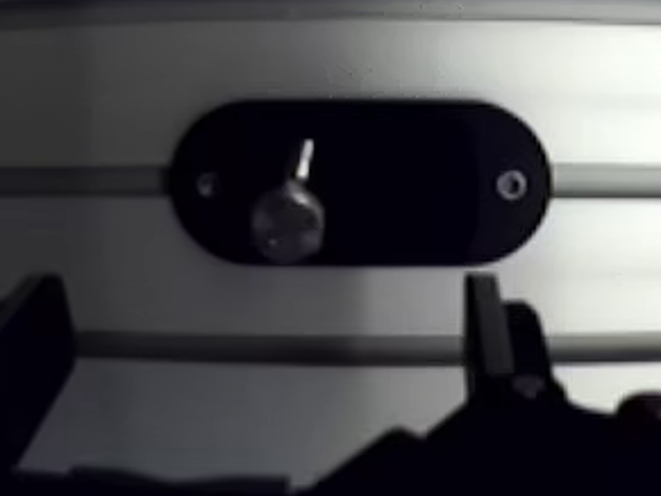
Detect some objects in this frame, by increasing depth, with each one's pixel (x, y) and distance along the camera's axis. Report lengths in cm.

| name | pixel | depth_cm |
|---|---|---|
| silver metal bolt | [287, 224] | 19.2 |
| black oval plate | [398, 183] | 23.2 |

